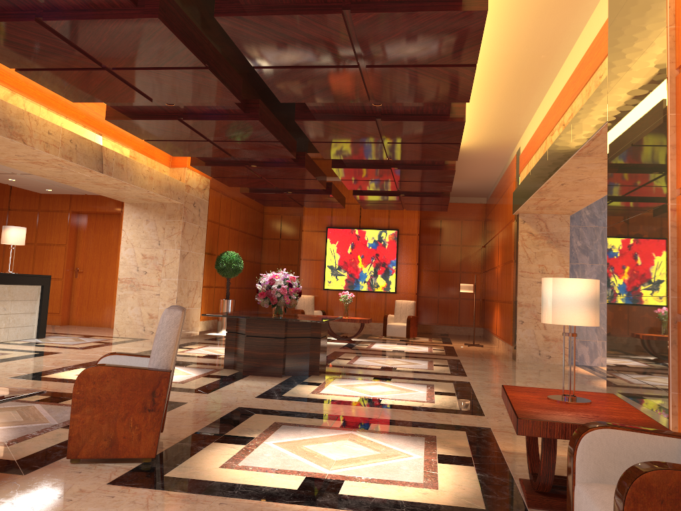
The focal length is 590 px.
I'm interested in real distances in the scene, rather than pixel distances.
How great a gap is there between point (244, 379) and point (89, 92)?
12.6 ft

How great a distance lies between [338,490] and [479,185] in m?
13.7

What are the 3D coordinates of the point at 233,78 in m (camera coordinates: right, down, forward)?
(-1.22, -1.74, 6.67)

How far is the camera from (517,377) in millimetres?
8591

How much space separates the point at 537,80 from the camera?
8232 mm

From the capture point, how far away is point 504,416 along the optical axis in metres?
5.71

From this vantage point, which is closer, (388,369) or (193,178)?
(388,369)

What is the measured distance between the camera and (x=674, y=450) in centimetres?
250

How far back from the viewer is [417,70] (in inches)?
224

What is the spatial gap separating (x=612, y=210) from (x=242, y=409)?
3701 millimetres

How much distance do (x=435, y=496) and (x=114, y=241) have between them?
40.3ft

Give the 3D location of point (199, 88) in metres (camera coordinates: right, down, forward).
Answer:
(-1.56, -1.59, 6.53)

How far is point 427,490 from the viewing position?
342 cm

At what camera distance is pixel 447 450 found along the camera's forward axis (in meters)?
4.32

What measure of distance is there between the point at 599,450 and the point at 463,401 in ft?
13.0

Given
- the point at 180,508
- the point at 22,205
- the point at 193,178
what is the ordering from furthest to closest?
the point at 22,205 > the point at 193,178 > the point at 180,508

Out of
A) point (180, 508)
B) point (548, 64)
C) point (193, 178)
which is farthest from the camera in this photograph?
point (193, 178)

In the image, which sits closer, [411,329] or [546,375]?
[546,375]

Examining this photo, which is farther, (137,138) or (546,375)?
(137,138)

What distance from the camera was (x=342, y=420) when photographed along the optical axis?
518 cm

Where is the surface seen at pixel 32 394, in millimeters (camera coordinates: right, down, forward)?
(-1668, 883, 3195)

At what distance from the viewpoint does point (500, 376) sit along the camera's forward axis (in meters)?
8.57

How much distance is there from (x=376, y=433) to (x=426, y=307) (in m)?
13.3
